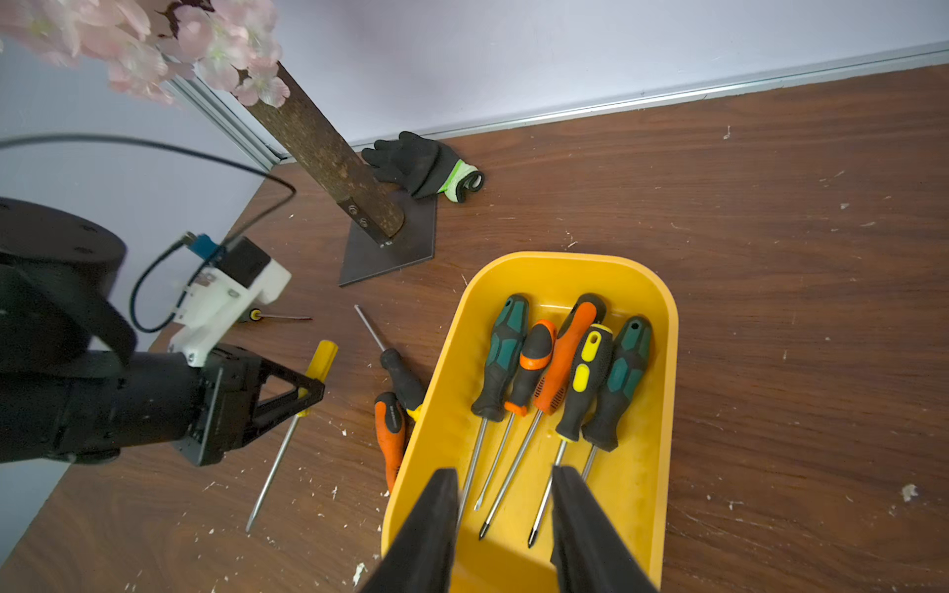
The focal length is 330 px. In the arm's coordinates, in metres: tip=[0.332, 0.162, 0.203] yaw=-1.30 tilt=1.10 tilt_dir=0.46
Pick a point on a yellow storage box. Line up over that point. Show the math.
Yellow storage box: pixel (665, 328)
Going straight down, the gripper lands at: (579, 522)
Gap right in the image ≈ 0.081 m
Gap up in the image ≈ 0.105 m
Image right, in the arm's axes = (cos(yaw), sin(yaw)) = (cos(-1.30), sin(-1.30)) = (0.267, -0.964)
Image up, in the arm's axes = (-sin(yaw), cos(yaw)) = (0.964, 0.267)
Move = gap right × image right + gap up × image up = 0.081 × (0.267, -0.964) + 0.105 × (0.964, 0.267) = (0.123, -0.050) m
Goal = tip + move = (0.332, 0.162) + (0.123, -0.050) = (0.455, 0.112) m
Distance to move = √(0.123² + (-0.050)²) = 0.133 m
Lined up before moving (within 0.02 m)? 0.133 ≥ 0.02, so no
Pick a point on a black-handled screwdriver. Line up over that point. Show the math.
Black-handled screwdriver: pixel (403, 377)
Going straight down, the gripper lands at: (579, 522)
Gap right in the image ≈ -0.152 m
Gap up in the image ≈ 0.113 m
Image right, in the arm's axes = (cos(yaw), sin(yaw)) = (cos(-1.30), sin(-1.30)) = (0.267, -0.964)
Image up, in the arm's axes = (-sin(yaw), cos(yaw)) = (0.964, 0.267)
Move = gap right × image right + gap up × image up = -0.152 × (0.267, -0.964) + 0.113 × (0.964, 0.267) = (0.068, 0.177) m
Goal = tip + move = (0.332, 0.162) + (0.068, 0.177) = (0.400, 0.339) m
Distance to move = √(0.068² + 0.177²) = 0.190 m
Lined up before moving (within 0.02 m)? 0.190 ≥ 0.02, so no
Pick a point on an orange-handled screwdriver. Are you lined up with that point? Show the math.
Orange-handled screwdriver: pixel (389, 428)
Going straight down, the gripper lands at: (579, 522)
Gap right in the image ≈ -0.158 m
Gap up in the image ≈ 0.068 m
Image right, in the arm's axes = (cos(yaw), sin(yaw)) = (cos(-1.30), sin(-1.30)) = (0.267, -0.964)
Image up, in the arm's axes = (-sin(yaw), cos(yaw)) = (0.964, 0.267)
Move = gap right × image right + gap up × image up = -0.158 × (0.267, -0.964) + 0.068 × (0.964, 0.267) = (0.023, 0.170) m
Goal = tip + move = (0.332, 0.162) + (0.023, 0.170) = (0.355, 0.332) m
Distance to move = √(0.023² + 0.170²) = 0.172 m
Lined up (within 0.02 m)? 0.172 ≥ 0.02, so no
